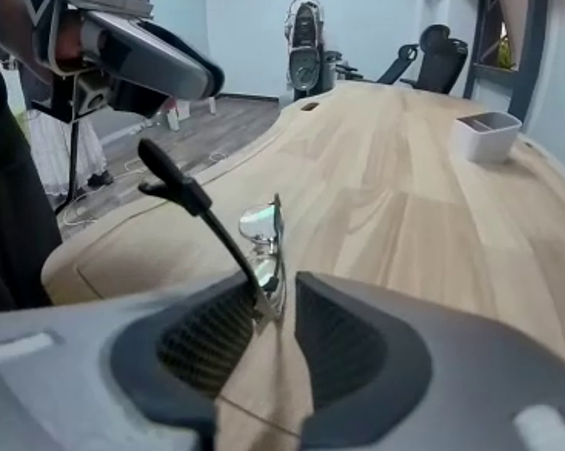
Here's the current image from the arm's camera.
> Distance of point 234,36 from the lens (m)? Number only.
2.798
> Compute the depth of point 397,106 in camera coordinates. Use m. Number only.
0.670
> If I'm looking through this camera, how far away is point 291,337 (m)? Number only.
0.172
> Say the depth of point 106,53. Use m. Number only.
0.103
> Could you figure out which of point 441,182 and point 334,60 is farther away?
point 334,60
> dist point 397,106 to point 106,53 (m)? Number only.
0.819
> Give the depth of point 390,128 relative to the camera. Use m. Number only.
0.503
